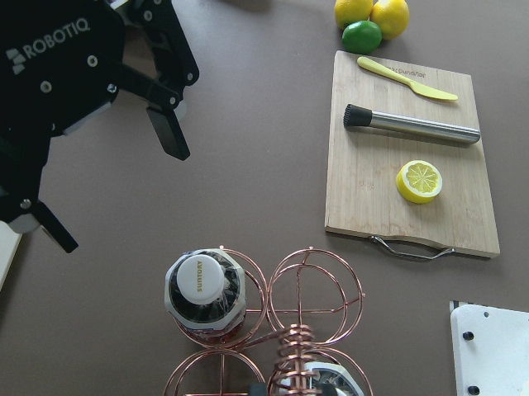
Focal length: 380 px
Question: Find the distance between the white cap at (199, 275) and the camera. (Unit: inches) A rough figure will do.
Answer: 11

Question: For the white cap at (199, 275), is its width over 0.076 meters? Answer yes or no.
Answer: no

